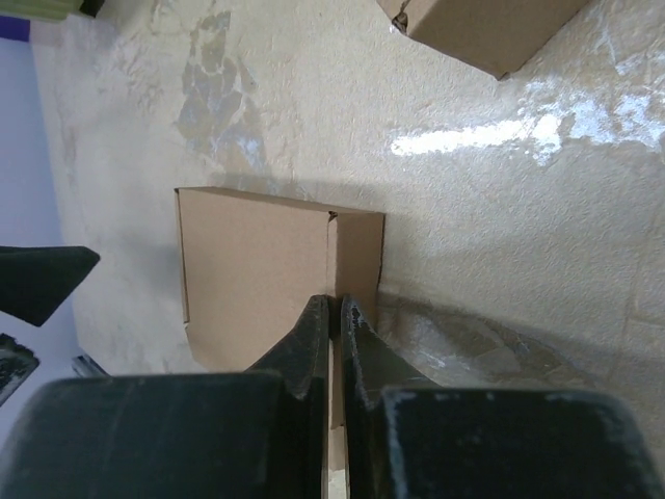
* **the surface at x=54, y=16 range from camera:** 34.6 cm
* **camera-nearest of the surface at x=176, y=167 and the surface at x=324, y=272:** the surface at x=324, y=272
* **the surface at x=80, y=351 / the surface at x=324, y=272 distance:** 71.8 cm
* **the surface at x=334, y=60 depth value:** 16.4 cm
